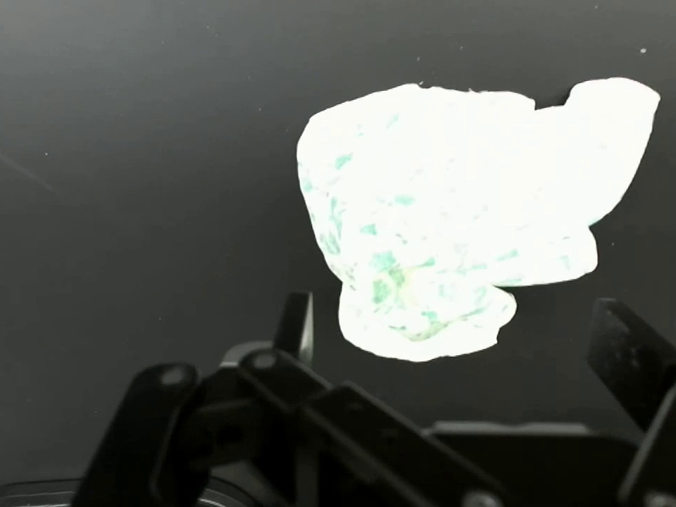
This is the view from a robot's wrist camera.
The cloth at (444, 176): less than 0.1 meters from camera? No.
Distance of the surface at (629, 421) from the lens in meters? Tell me briefly. 0.380 meters.
Which has the larger distance to the camera, the surface at (511, 116) or the surface at (630, 342)? Tell me briefly. Farther: the surface at (511, 116)
In this picture, how far from the camera is the surface at (59, 378) in meters? Tell me briefly. Estimated at 0.407 meters.
How far is the cloth at (444, 176) to the surface at (22, 320) in meters? Tell me briefly. I'd say 0.323 meters.
How far off is the surface at (110, 320) from whoever took this picture in meters? Tell me briefly. The surface at (110, 320) sits about 0.381 meters away.
Check: the surface at (248, 310) nearer than 0.3 meters to camera? No.
distance camera the surface at (22, 320)
Give it in meters. Tell me briefly. 0.387 meters from the camera.
